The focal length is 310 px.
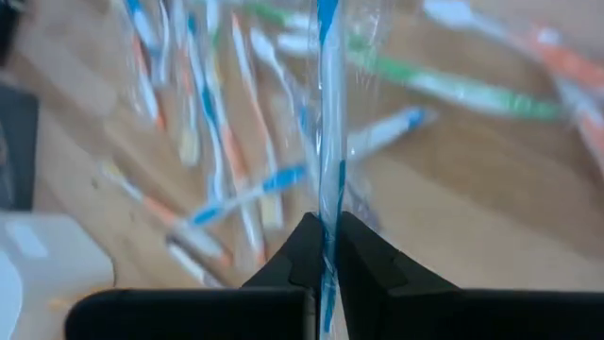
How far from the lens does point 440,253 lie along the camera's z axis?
18.6 cm

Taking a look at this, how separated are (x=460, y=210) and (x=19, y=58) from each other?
0.601 meters

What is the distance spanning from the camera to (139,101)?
319mm

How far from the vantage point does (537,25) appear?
0.173 metres

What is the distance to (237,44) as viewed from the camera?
260 mm

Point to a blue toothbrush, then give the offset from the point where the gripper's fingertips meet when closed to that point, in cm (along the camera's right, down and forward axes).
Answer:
(327, 113), offset (-0.2, -3.8, -0.9)

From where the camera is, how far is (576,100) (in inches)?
6.24

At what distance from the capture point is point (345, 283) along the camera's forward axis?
84mm

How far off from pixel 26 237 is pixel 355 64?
333 millimetres

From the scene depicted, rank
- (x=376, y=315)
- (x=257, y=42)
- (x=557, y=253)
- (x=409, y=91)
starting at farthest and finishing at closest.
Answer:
(x=257, y=42)
(x=409, y=91)
(x=557, y=253)
(x=376, y=315)

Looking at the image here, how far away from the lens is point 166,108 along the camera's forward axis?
0.300m

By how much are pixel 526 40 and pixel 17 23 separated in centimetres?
63.6

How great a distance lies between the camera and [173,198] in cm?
28.7

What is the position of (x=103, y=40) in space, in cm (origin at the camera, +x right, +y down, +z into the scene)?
(-23.6, -15.6, 35.6)

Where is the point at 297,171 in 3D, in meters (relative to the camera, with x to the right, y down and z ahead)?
(-0.004, -0.001, 0.213)

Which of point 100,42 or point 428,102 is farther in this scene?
point 100,42

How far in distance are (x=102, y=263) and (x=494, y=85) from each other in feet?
1.216

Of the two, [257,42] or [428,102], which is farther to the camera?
[257,42]
